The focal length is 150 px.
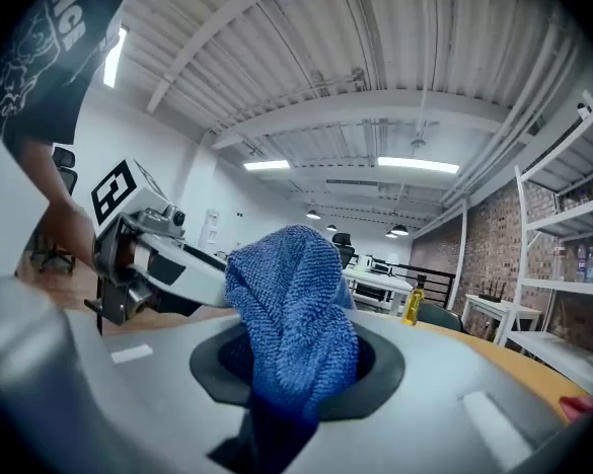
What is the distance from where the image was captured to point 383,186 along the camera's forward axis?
341.7 centimetres

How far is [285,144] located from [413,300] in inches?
138.25

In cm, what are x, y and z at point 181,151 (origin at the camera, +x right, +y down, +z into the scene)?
(-247.6, -181.0, 256.6)

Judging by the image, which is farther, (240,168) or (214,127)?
(240,168)

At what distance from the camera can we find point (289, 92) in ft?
5.45

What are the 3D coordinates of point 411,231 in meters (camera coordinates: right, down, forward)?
(3.873, -0.162, 4.422)

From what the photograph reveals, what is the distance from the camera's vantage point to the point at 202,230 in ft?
11.31

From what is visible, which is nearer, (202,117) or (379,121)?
(379,121)

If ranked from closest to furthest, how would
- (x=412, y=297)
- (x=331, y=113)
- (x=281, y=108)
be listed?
(x=412, y=297) < (x=331, y=113) < (x=281, y=108)

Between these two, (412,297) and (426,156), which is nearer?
(412,297)

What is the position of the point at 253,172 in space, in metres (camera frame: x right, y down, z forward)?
(-1.346, -2.012, 4.478)

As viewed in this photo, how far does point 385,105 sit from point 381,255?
4466mm

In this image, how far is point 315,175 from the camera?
369.4 cm

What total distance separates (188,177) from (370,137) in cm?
366.3

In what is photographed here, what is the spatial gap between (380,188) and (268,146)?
2.98 m

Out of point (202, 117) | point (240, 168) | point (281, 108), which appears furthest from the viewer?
point (240, 168)

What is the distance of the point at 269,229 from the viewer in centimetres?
551.2

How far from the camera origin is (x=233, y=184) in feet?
13.08

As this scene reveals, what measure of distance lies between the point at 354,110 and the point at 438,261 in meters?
4.37

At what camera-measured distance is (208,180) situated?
3170mm

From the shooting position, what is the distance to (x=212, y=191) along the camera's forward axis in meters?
3.51

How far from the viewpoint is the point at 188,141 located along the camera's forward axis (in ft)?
8.50

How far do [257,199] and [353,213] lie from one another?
3.22 meters
